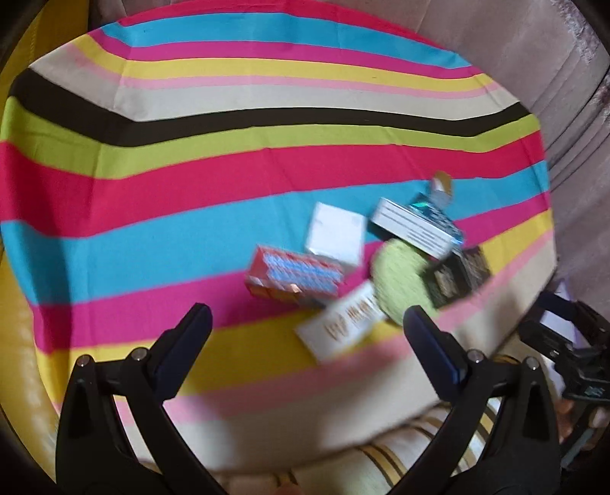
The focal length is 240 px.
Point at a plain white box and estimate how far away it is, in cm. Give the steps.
Position in the image: (335, 238)
Edge pixels: (309, 230), (363, 246)
Apparent size = √((363 − 309)² + (246 − 230)²) = 56 px
Actual size ≈ 4.0 cm
Depth = focal length × actual size ÷ apparent size = 240 × 4.0 ÷ 56 = 17.1 cm
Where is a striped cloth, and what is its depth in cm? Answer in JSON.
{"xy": [183, 136], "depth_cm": 22.2}
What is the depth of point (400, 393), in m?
0.151
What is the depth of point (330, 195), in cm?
22.4
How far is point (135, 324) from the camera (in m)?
0.135
